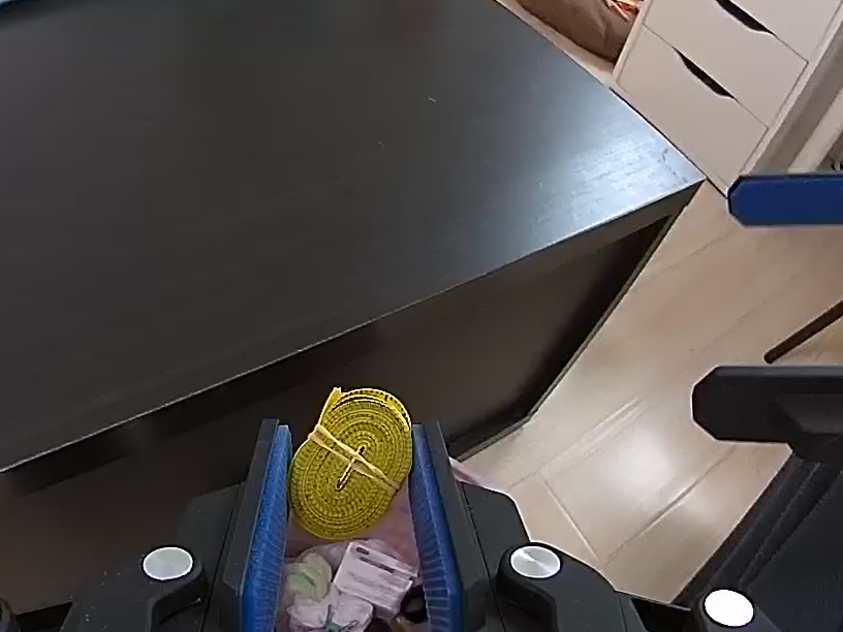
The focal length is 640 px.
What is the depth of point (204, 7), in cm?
44.0
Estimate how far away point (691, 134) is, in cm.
105.9
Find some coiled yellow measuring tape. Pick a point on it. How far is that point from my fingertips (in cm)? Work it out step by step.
Where the fingertips would meet: pixel (348, 453), depth ~ 13.1 cm
Coiled yellow measuring tape: pixel (348, 462), depth ~ 11.3 cm
Forward = object depth - fingertip depth = 11.3 - 13.1 = -1.8 cm
Right of the fingertips ~ 0.0 cm
Down from the fingertips ~ -0.3 cm
Straight-line distance = sqrt(forward**2 + right**2 + down**2) = sqrt((-1.8)**2 + 0.0**2 + (-0.3)**2) = 1.8 cm
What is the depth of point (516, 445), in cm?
67.8
